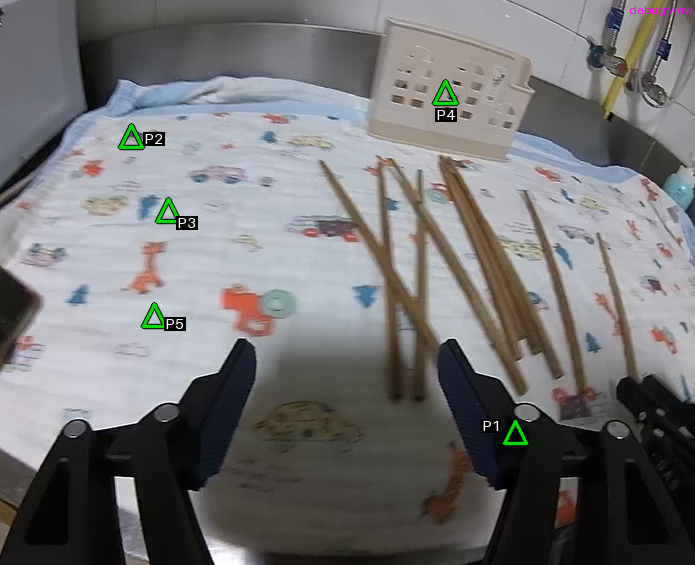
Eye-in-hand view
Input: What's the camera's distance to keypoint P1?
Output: It's about 2.8 inches away.
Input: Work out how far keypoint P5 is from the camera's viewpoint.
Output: Approximately 7.0 inches.
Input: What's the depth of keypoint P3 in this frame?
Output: 9.4 inches from the camera.
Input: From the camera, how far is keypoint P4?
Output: The depth is 12.7 inches.
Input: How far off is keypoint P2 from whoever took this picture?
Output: It's about 12.2 inches away.
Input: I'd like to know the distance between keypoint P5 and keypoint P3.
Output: 4.0 inches
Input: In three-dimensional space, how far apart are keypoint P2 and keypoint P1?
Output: That's roughly 17.0 inches.
